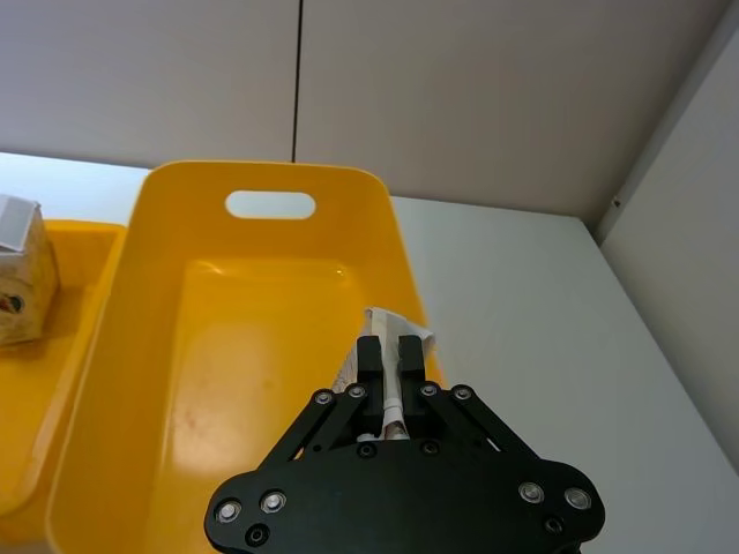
Q1. By how much does the camera's distance to pixel x=327, y=185 exceed its distance to pixel x=446, y=431?
A1. 23 cm.

Q2. Depth-wise, pixel x=462, y=137 or pixel x=147, y=302: which comes first?
A2. Pixel x=147, y=302.

Q3. Find the distance between pixel x=410, y=162 and the camera.
A3. 54 cm.

Q4. distance camera pixel x=166, y=191
A4. 35 cm.

Q5. how far pixel x=166, y=191 from pixel x=446, y=431
A5. 30 cm.

Q6. Where along the depth axis is pixel x=288, y=270, counting from the camera?
A6. 42 cm.

